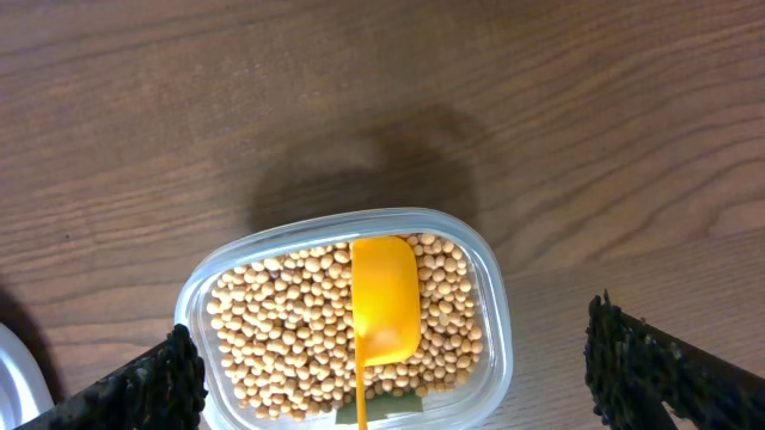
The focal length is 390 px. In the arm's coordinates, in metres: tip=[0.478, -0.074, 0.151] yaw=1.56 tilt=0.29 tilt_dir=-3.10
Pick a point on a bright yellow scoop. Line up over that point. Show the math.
Bright yellow scoop: pixel (384, 286)
Going straight down, the gripper lands at: (383, 256)
Error right in the picture ≈ 0.000 m
Error up in the picture ≈ -0.013 m
Picture right, in the arm's axes = (cos(yaw), sin(yaw)) = (cos(1.56), sin(1.56)) = (0.011, 1.000)
Picture up, in the arm's axes = (-sin(yaw), cos(yaw)) = (-1.000, 0.011)
Move = error right · picture right + error up · picture up = 0.000 · (0.011, 1.000) + (-0.013) · (-1.000, 0.011) = (0.013, 0.000) m
Goal = tip + move = (0.478, -0.074) + (0.013, 0.000) = (0.491, -0.074) m
Distance to move = √(0.013² + 0.000²) = 0.013 m
Lined up already (within 0.02 m)? 0.013 < 0.02, so yes
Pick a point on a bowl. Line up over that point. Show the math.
Bowl: pixel (456, 410)
Going straight down, the gripper lands at: (383, 256)
Error right in the picture ≈ 0.038 m
Error up in the picture ≈ -0.081 m
Picture right, in the arm's axes = (cos(yaw), sin(yaw)) = (cos(1.56), sin(1.56)) = (0.011, 1.000)
Picture up, in the arm's axes = (-sin(yaw), cos(yaw)) = (-1.000, 0.011)
Move = error right · picture right + error up · picture up = 0.038 · (0.011, 1.000) + (-0.081) · (-1.000, 0.011) = (0.081, 0.037) m
Goal = tip + move = (0.478, -0.074) + (0.081, 0.037) = (0.559, -0.037) m
Distance to move = √(0.081² + 0.037²) = 0.089 m
Lined up already (within 0.02 m)? 0.089 ≥ 0.02, so no
